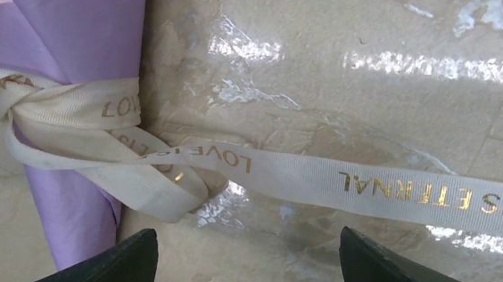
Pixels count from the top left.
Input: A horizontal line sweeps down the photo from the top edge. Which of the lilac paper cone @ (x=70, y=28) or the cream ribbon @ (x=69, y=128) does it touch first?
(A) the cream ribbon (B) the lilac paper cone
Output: B
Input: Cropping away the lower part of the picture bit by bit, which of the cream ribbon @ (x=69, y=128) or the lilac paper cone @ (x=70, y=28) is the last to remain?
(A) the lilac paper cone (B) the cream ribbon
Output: A
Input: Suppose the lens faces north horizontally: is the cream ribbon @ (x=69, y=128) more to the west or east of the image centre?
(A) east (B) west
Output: B
